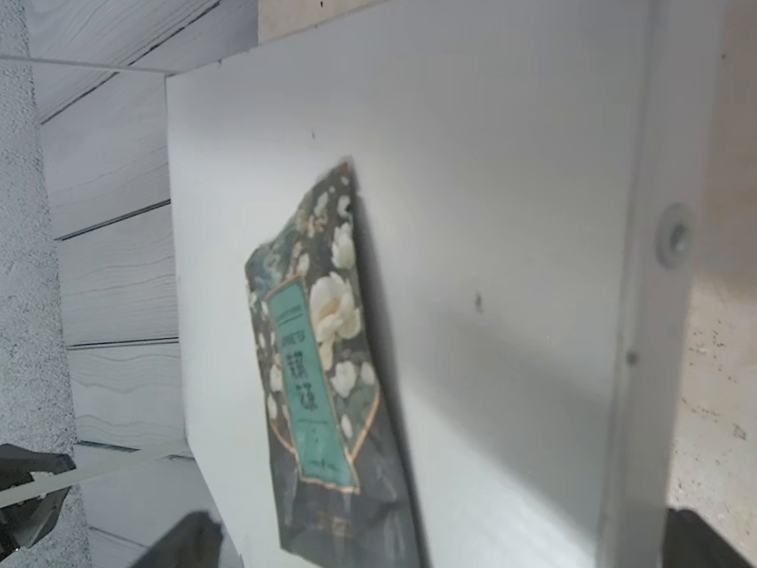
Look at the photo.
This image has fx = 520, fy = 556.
**The green label — how far ahead of the fingertips along the approach axis (centimeters)?**
~4.4 centimetres

**Left or right of the gripper: the green label?**
left

